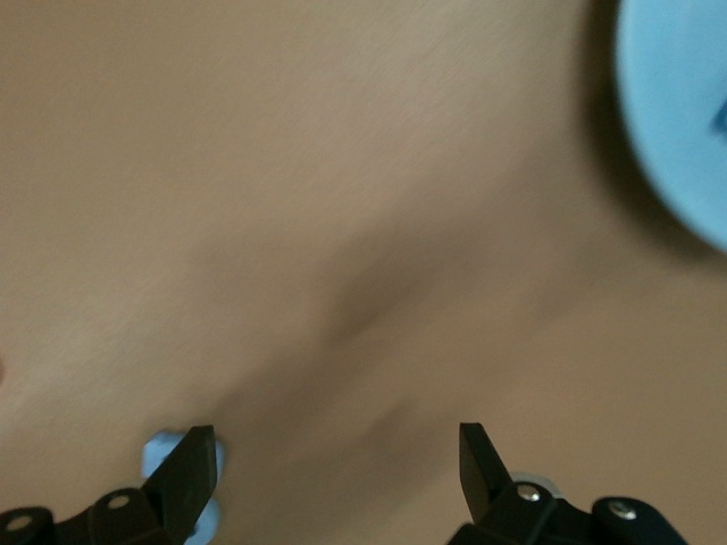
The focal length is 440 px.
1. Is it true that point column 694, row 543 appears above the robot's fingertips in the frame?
no
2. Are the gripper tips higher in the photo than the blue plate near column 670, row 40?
no
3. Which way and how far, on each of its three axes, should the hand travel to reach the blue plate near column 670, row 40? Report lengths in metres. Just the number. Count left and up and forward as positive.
(-0.14, +0.16, +0.04)
